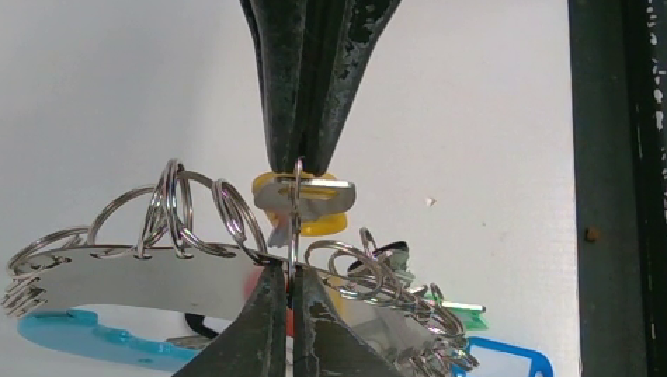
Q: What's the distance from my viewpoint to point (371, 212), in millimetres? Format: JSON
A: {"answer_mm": 313}
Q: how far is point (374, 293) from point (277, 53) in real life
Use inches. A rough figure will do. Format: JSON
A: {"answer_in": 3}
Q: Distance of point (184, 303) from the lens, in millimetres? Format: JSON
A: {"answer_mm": 161}
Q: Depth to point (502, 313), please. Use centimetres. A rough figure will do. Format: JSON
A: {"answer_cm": 29}
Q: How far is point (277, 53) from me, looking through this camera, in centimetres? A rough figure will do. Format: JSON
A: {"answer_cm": 11}
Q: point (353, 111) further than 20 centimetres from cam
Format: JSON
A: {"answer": true}
